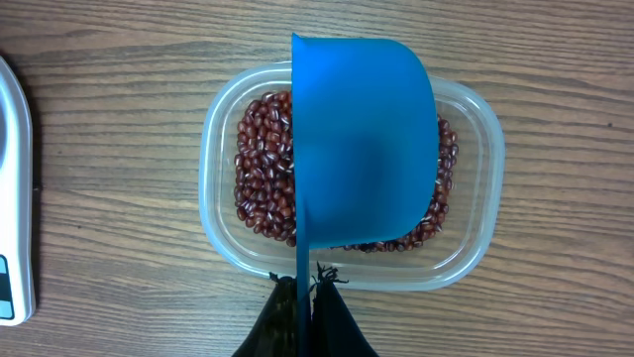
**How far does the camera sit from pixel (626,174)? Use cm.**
24.0 cm

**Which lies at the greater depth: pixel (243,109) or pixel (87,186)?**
pixel (87,186)

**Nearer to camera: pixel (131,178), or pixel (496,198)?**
pixel (496,198)

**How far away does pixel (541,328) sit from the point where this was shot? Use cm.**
25.6 cm

